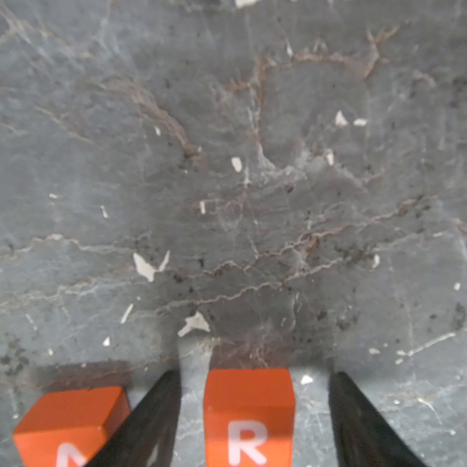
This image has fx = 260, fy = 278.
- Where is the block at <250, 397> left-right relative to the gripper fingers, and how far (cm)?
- Left 0.3 cm
